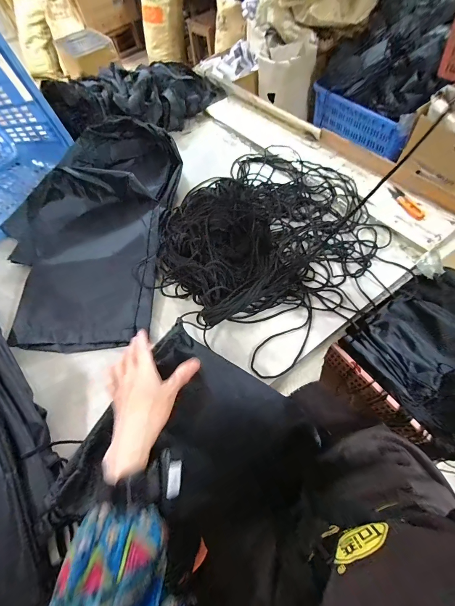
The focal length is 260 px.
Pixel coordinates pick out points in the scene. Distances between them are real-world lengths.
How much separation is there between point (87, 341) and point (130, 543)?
331mm

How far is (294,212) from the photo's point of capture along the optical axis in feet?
1.829

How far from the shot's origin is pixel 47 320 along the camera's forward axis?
0.491 m

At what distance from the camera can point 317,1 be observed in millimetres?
1222

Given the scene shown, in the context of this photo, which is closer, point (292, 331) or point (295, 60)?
point (292, 331)

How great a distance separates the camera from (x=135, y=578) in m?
0.217

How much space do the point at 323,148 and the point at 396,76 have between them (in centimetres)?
115.1

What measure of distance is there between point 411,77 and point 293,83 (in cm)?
57.1

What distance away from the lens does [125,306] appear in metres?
0.490

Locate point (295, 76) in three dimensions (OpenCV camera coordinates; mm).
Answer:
(370, -1237, 1417)

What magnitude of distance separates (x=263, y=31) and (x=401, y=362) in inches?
69.90

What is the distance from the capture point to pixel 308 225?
535 millimetres

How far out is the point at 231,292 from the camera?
0.462 m

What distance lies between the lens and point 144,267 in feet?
1.696

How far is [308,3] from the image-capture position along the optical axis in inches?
48.25

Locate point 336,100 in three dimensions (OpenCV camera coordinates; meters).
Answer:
(0.571, -1.062, 1.361)

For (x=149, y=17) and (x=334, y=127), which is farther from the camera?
(x=149, y=17)

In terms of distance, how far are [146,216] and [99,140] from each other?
29.3 centimetres

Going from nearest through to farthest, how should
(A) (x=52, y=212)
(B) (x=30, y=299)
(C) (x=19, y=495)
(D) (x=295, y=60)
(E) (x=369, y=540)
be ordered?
(E) (x=369, y=540)
(C) (x=19, y=495)
(B) (x=30, y=299)
(A) (x=52, y=212)
(D) (x=295, y=60)

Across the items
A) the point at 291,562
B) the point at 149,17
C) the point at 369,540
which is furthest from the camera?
the point at 149,17

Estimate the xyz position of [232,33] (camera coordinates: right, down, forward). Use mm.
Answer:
(32, -1652, 1591)

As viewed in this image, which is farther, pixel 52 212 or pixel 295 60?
pixel 295 60

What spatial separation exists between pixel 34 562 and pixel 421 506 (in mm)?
505
